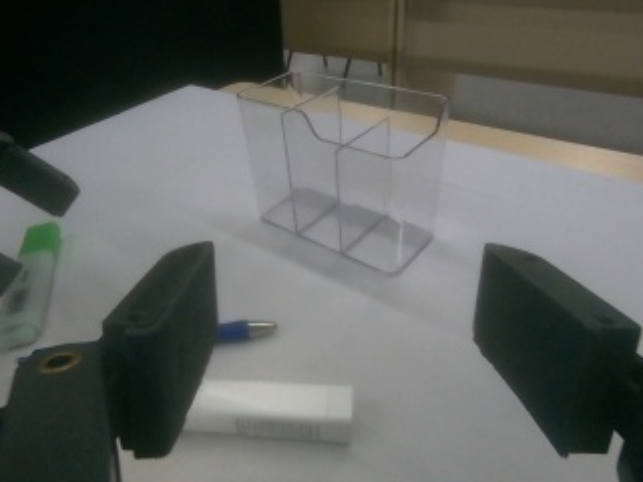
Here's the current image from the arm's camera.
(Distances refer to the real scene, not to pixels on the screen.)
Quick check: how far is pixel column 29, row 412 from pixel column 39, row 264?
I'd say 291 millimeters.

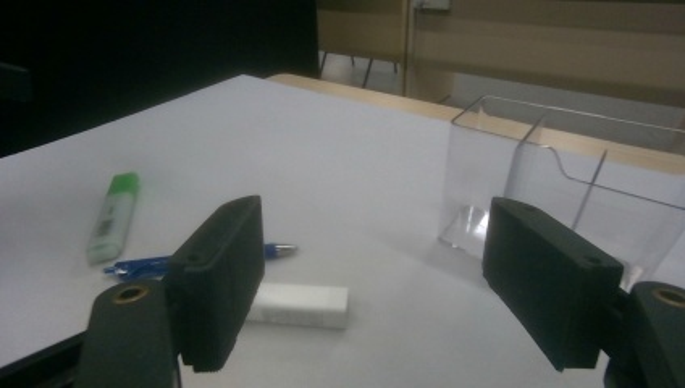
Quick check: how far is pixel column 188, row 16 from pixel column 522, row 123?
I'd say 975 millimeters.

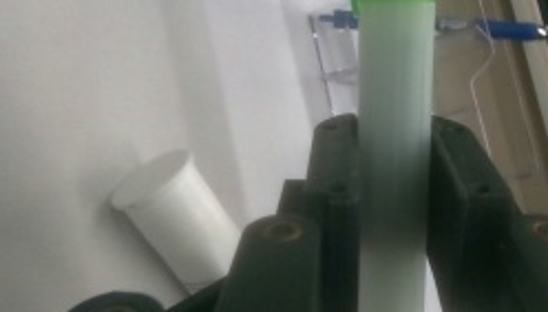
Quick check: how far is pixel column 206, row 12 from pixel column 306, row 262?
I'd say 170 millimeters.

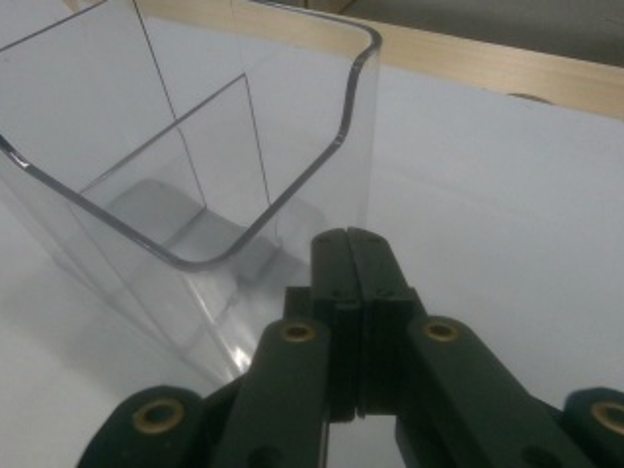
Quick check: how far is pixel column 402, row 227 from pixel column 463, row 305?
I'd say 43 millimeters.

